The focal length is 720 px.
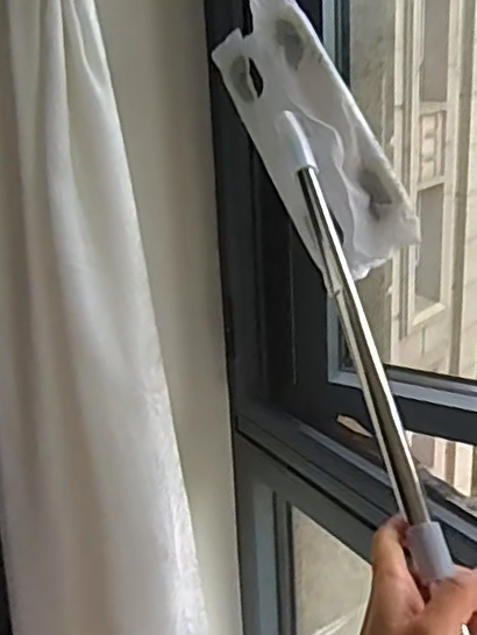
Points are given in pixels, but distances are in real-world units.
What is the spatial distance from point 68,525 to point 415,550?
0.258 meters

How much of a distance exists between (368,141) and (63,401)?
1.126 ft

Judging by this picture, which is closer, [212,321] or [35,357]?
[35,357]

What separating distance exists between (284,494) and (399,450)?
2.077 feet

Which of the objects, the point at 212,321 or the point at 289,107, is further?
the point at 212,321

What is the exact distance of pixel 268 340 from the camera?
36.92 inches

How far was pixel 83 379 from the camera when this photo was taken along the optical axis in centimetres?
51.2

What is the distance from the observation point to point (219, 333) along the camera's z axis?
3.282 feet

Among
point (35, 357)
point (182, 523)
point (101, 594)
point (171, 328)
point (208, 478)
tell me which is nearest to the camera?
point (35, 357)

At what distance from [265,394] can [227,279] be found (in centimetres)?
16.0

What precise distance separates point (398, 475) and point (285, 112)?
1.102ft

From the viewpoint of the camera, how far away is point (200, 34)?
2.800 feet

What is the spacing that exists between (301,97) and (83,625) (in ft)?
1.604

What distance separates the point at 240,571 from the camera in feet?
3.715

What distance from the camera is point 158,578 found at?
0.573 metres

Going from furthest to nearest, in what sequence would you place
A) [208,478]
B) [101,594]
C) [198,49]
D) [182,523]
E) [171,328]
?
1. [208,478]
2. [171,328]
3. [198,49]
4. [182,523]
5. [101,594]

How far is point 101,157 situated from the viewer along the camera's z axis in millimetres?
484

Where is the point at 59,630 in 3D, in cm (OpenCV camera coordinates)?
(-14.4, 25.1, 60.1)

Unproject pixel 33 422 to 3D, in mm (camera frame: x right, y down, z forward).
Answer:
(-150, 76, 533)

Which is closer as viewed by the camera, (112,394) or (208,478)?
(112,394)

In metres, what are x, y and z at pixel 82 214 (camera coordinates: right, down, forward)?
(-0.106, -0.070, 0.486)

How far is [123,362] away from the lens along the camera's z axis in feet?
1.695

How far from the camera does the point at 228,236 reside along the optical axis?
0.913 m
